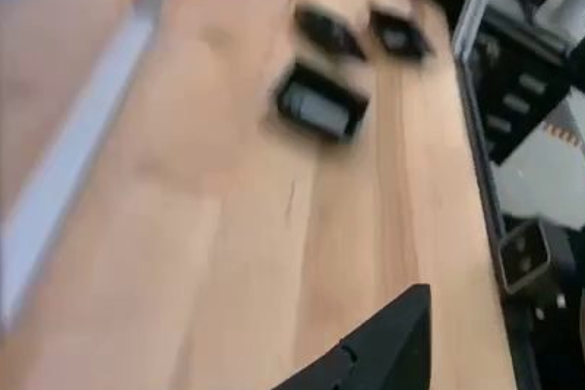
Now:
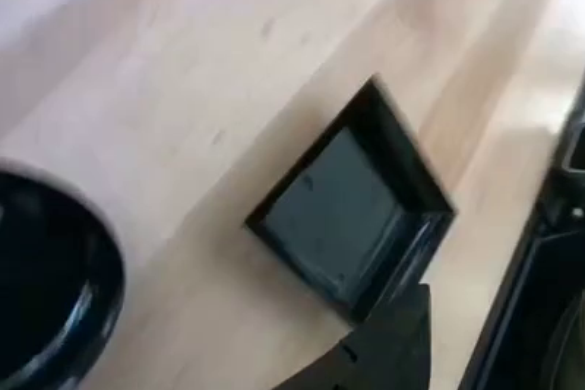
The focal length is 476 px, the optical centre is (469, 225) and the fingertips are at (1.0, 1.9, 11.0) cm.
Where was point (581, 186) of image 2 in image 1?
[528, 292]
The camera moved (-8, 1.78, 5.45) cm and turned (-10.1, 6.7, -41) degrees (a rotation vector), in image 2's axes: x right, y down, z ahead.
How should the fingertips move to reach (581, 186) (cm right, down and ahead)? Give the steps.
Same point in image 1: (528, 292)
Lens distortion: small
Corrected for the turn = (528, 292) rotated by (10.1, -6.7, 41) degrees = (447, 217)
Parallax in x = 447 - 581 = -134 px
Pixels from centre = 447 - 469 = -22 px
Depth = (focal length × move right - pixels from centre × move ahead) / parallax = (476 × (-8) - (-22) × 5.45) / (-134) = (-3808 - (-119.9)) / (-134) = -3688.1 / (-134) = 27.5 cm
Right of the camera = (x - centre x) × depth / focal length = (581 - 469) × 27.5 / 476 = 6.5 cm
Down from the camera = (y - centre y) × depth / focal length = (186 - 225) × 27.5 / 476 = -2.3 cm
From the fingertips = (right, down, depth) - fingertips = (6.5, -2.3, 27.5) - (1.0, 1.9, 11.0) = (5.5, -4.2, 16.5) cm
Would closing now pinch that exact spot? no
